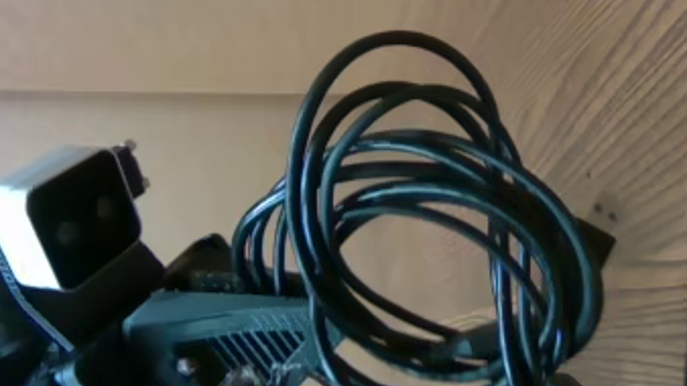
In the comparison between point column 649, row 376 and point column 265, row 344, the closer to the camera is point column 265, row 344.
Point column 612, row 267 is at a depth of 33.6 cm.
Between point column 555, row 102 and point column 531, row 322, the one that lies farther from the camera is point column 555, row 102.
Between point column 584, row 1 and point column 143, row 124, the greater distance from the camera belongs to point column 143, row 124.
